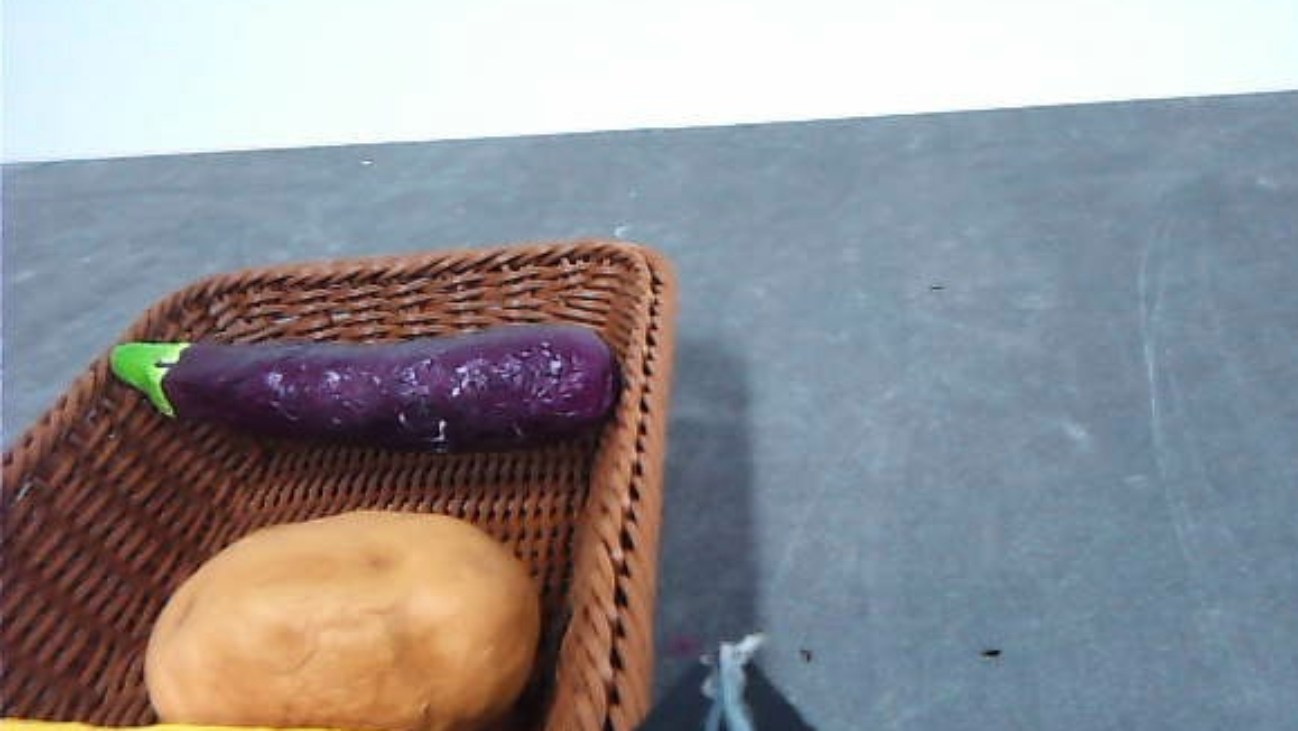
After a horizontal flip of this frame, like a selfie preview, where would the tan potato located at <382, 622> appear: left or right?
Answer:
Right
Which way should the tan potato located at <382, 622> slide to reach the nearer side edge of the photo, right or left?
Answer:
Left
